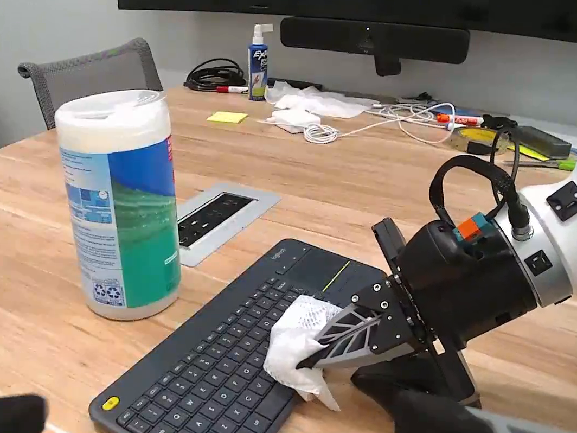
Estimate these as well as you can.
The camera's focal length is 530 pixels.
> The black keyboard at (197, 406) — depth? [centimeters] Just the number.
42.0
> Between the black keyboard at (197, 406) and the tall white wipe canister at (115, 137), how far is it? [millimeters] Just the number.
237
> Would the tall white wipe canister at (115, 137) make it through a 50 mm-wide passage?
No
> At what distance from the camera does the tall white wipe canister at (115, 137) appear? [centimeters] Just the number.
45.0
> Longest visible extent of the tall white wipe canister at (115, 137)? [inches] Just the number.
8.8
